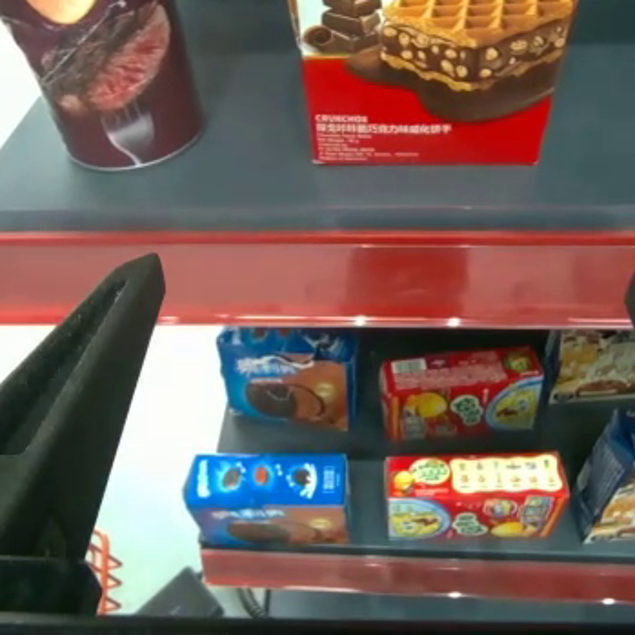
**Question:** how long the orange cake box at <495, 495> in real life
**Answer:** 0.149 metres

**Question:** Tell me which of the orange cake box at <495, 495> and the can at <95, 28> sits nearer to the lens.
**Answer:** the can

